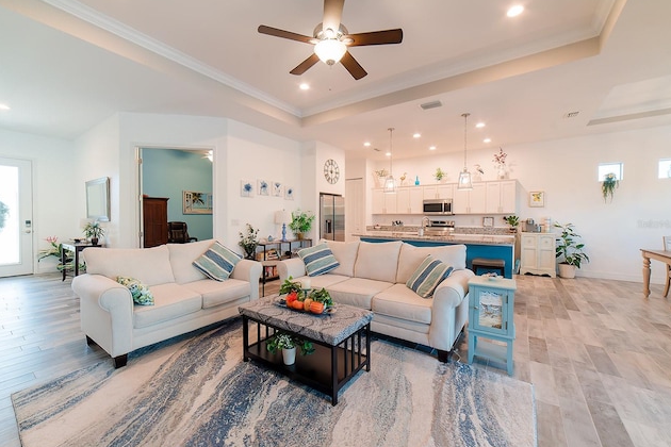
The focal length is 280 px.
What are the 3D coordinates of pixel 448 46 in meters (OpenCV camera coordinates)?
(1.31, -2.05, 3.23)

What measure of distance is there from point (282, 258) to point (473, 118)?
430 centimetres

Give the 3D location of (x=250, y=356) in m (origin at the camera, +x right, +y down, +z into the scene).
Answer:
(-0.73, 1.14, 2.41)

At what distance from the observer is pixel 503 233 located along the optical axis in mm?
6596

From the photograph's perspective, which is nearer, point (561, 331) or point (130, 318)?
point (130, 318)

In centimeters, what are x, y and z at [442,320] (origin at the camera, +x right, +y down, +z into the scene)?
(94, 85, 244)

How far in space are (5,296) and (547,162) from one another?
407 inches

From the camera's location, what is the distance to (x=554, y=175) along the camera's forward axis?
617cm

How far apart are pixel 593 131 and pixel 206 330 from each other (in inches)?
302

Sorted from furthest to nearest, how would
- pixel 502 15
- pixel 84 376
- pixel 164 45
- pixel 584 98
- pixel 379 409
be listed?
pixel 584 98 → pixel 164 45 → pixel 502 15 → pixel 84 376 → pixel 379 409

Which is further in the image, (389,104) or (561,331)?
(389,104)

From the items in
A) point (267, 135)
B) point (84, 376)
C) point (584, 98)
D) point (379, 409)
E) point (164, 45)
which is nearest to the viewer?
point (379, 409)

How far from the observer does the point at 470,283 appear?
2497 millimetres

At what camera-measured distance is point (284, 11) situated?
272 centimetres

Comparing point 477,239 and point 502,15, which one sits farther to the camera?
point 477,239

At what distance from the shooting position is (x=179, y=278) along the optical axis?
3405 millimetres

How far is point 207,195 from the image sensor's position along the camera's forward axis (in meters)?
8.12

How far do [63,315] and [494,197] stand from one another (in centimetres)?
798

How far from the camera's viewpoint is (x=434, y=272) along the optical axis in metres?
2.90

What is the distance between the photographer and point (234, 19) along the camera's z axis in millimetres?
2802

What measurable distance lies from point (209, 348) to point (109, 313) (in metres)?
0.90

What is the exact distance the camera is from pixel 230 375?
2290mm

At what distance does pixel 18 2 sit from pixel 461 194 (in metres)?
7.49
